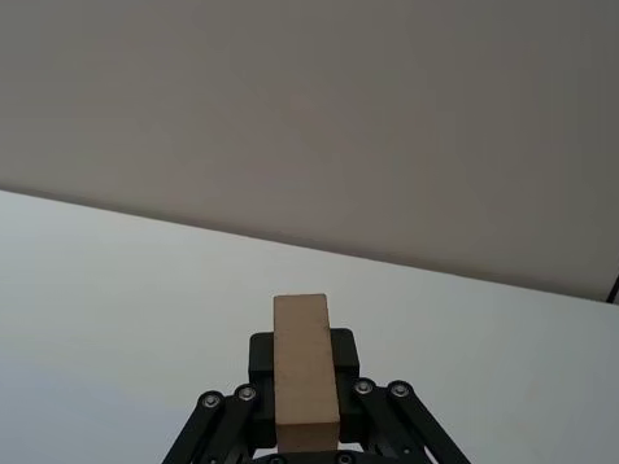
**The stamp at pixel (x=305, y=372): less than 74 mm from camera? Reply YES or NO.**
NO

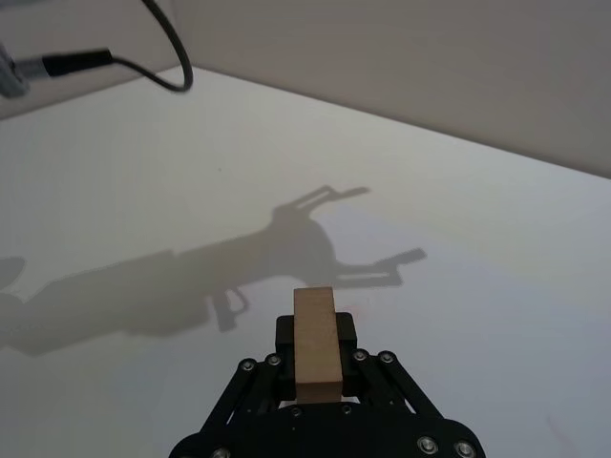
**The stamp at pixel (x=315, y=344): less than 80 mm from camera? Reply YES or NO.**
NO

